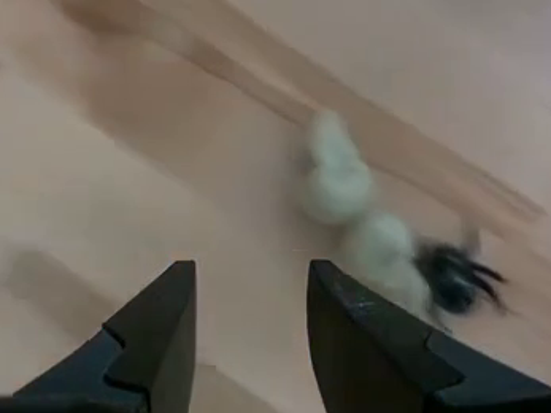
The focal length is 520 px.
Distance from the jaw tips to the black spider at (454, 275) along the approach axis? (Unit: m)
0.044 meters
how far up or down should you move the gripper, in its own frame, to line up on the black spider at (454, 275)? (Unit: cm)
2.1 centimeters down
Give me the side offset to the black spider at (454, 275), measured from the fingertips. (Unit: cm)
6.4 centimeters right
